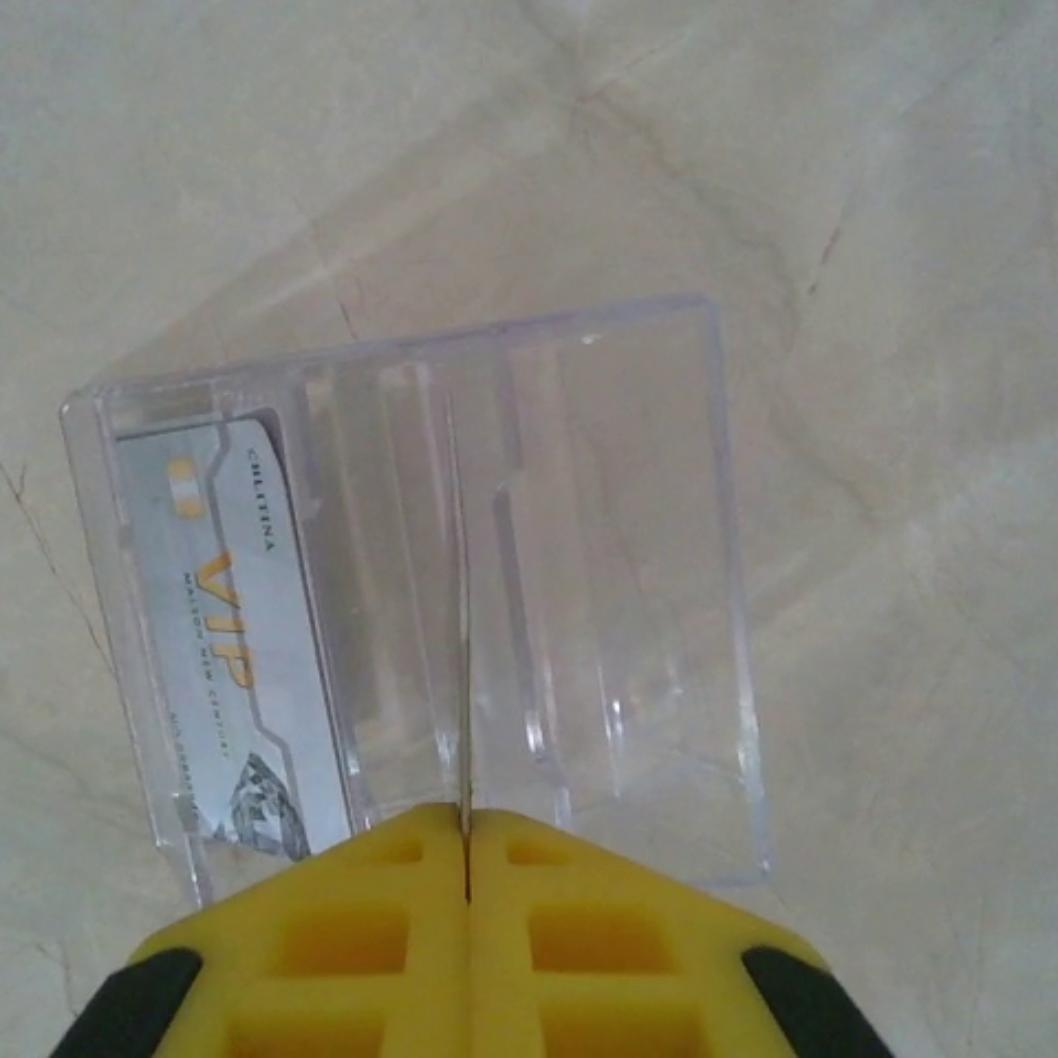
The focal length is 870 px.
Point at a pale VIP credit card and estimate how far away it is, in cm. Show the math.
Position in the image: (208, 494)
Endpoints: (193, 427), (274, 854)
Size in the image = √((274 - 193)² + (854 - 427)²) = 435 px
Real size ≈ 8.3 cm
Depth = focal length × real size / size in the image = 870 × 8.3 / 435 = 16.6 cm
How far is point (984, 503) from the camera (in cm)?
22.2
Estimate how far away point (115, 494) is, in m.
0.188
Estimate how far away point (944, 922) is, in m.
0.237
